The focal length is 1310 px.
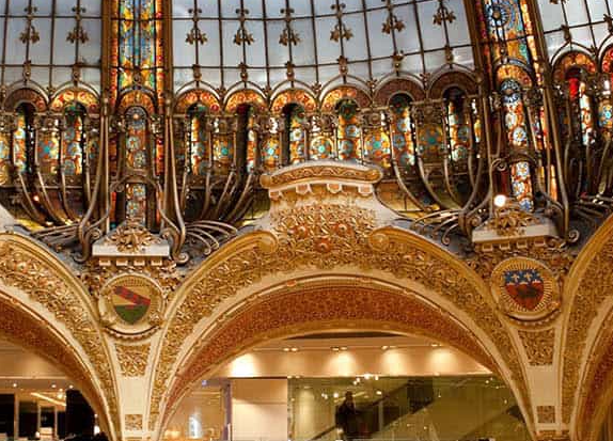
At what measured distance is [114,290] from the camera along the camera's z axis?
93.1ft

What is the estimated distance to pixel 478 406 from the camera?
36.0 metres

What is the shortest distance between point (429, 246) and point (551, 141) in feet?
11.1

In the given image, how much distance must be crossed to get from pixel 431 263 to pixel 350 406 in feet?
29.4

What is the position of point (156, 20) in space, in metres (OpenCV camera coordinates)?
(-3.37, -4.48, 29.26)

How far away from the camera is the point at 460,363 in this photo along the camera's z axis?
112 ft

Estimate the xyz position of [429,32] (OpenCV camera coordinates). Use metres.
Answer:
(2.72, -4.16, 29.01)

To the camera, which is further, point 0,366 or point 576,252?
point 0,366

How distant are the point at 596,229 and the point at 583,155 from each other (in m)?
1.70

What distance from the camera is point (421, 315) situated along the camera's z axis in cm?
2999

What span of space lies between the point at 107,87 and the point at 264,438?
9.47 meters

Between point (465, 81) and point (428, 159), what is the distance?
1.88m

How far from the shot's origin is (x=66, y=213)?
2934 cm

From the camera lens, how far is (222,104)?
97.5 ft

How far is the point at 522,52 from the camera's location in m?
28.3

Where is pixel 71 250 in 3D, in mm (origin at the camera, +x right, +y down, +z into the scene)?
(-5183, 658, 28619)

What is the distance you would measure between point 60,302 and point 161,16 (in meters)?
6.77

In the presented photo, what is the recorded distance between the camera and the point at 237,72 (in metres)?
29.8

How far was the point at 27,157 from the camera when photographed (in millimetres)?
29398

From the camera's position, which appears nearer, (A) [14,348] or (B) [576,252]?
(B) [576,252]

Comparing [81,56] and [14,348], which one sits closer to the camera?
[81,56]
